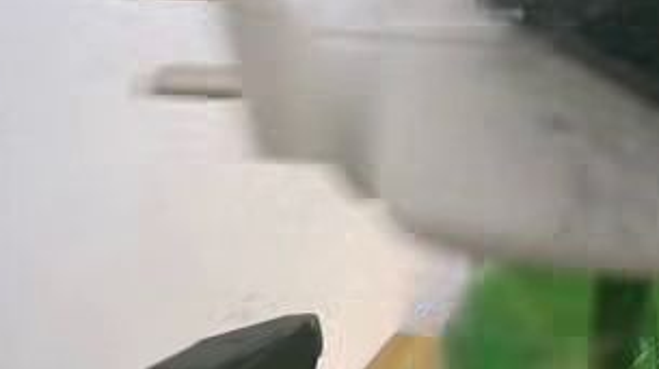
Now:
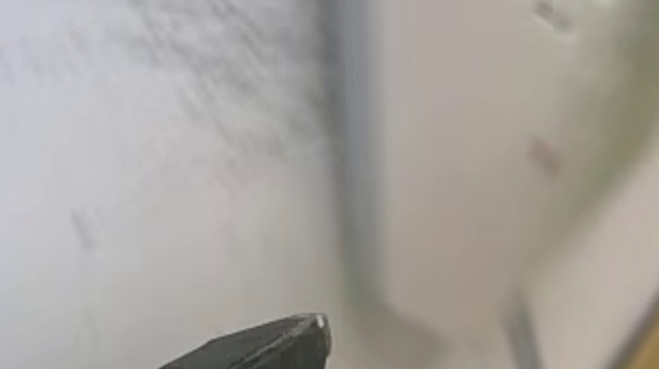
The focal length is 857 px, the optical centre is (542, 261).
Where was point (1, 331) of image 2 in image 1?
out of view
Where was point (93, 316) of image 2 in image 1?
out of view
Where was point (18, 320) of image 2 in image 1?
out of view
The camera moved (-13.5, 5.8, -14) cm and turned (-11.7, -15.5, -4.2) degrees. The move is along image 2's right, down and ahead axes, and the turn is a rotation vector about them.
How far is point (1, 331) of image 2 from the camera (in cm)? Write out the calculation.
Match in image 1: out of view, so can't triangulate
Estimated depth ≈ 10.3 cm
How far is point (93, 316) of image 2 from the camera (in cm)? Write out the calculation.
Match in image 1: out of view, so can't triangulate
Estimated depth ≈ 11.3 cm
